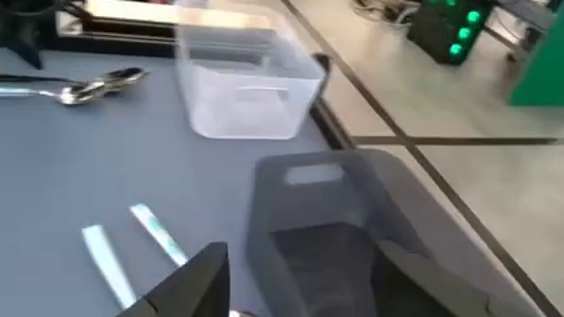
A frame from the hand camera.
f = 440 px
Operator: What lateral correction lines the TCP up with the black bin near <350, 277> (centimeters)? Number only. Positive means right.
Robot: 7.1
Operator: Say whether I should move up or down, in my camera's view, to point at the black bin near <350, 277>.
Robot: down
